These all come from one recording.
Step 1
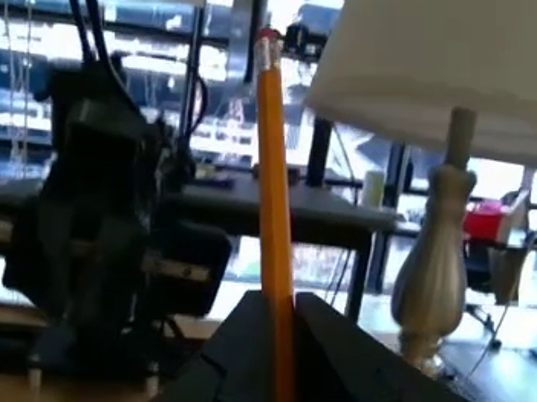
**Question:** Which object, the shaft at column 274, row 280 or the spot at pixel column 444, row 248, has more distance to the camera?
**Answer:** The spot at pixel column 444, row 248.

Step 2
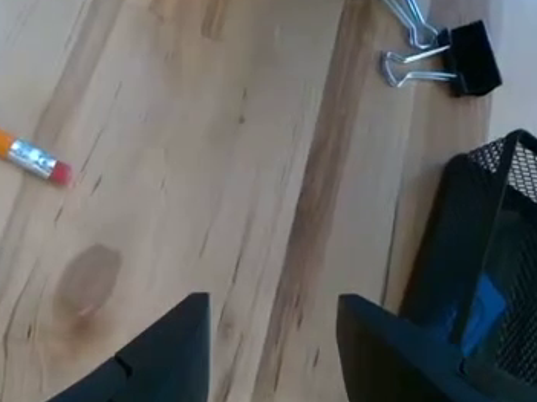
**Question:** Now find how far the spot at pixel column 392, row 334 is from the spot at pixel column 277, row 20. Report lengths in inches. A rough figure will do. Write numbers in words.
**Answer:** Six inches.

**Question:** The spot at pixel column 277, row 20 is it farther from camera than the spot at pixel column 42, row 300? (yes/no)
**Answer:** Yes.

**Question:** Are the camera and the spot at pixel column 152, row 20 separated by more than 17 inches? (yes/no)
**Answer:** No.

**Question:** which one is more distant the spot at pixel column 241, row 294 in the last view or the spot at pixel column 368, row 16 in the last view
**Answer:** The spot at pixel column 368, row 16 in the last view.

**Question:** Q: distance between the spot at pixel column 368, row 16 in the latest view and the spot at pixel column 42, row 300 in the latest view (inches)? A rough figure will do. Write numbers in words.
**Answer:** Seven inches.

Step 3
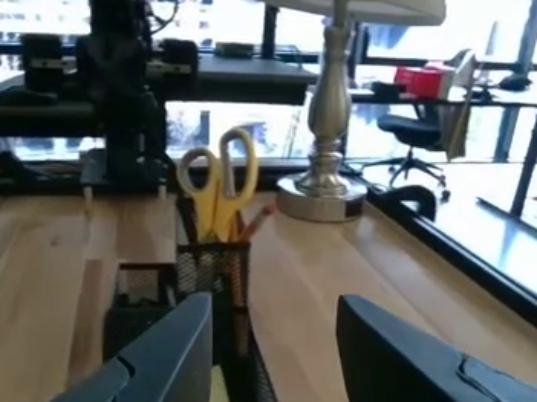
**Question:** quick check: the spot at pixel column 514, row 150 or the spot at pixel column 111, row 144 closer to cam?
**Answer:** The spot at pixel column 111, row 144.

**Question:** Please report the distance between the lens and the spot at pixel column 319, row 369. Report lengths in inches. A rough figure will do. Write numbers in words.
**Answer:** Fifteen inches.

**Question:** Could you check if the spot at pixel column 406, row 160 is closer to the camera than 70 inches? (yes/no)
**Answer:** No.

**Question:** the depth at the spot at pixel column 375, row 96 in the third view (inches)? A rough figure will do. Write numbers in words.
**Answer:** One hundred six inches.

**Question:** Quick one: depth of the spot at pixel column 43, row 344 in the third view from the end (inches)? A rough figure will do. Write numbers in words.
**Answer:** Eighteen inches.

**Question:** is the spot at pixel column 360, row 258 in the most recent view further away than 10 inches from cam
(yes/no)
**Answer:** Yes.

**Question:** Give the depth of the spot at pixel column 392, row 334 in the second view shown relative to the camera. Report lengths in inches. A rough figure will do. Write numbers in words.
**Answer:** Three inches.

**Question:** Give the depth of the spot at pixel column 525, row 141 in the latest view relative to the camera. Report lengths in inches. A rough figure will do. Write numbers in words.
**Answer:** One hundred sixty-three inches.

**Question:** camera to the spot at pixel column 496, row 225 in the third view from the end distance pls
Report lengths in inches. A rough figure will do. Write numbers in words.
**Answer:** Ninety-two inches.

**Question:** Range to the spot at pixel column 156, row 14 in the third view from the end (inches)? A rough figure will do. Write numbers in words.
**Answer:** One hundred thirty-four inches.

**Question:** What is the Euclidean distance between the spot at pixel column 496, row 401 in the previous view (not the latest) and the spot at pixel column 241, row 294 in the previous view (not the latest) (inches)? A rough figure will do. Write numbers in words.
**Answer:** Five inches.

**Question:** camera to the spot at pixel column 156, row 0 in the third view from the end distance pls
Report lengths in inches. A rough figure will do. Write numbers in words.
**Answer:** One hundred thirty-four inches.

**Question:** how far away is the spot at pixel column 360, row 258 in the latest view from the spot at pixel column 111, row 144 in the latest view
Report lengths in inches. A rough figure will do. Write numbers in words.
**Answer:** Sixteen inches.

